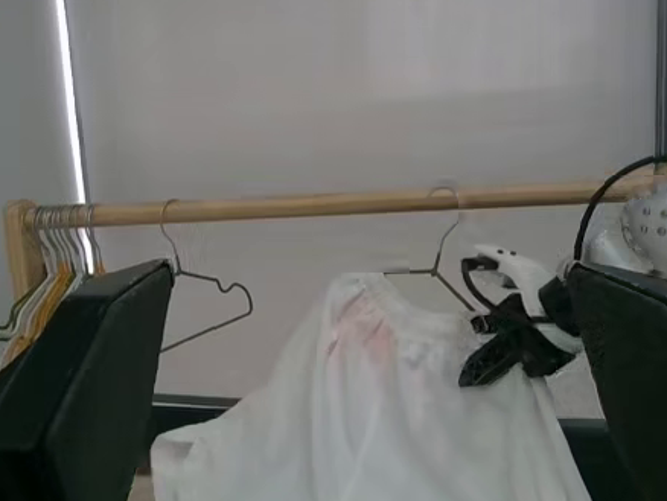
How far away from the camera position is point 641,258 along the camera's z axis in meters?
0.429

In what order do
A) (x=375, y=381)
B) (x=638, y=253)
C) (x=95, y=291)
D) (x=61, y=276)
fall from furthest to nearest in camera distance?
(x=61, y=276), (x=375, y=381), (x=638, y=253), (x=95, y=291)

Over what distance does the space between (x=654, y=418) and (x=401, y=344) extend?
0.518 metres

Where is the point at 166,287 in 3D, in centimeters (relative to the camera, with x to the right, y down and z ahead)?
(-2.8, 0.6, 9.9)

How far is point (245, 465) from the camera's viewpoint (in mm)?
567

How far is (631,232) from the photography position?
0.438 metres

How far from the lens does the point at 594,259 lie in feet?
1.516

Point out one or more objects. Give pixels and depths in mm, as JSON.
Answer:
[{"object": "wooden rail", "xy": [343, 206], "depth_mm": 761}]

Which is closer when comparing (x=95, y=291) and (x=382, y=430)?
(x=95, y=291)

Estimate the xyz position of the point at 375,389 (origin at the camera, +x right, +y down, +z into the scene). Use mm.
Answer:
(39, 132, 579)

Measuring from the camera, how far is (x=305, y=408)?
0.581m

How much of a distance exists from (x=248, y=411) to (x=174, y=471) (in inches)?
3.55

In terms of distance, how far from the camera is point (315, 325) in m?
0.636

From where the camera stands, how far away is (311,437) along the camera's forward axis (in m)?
0.563

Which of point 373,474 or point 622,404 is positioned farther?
point 373,474

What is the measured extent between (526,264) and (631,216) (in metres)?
0.107

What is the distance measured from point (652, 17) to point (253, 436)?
0.930 m

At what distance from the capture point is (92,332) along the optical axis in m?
0.071
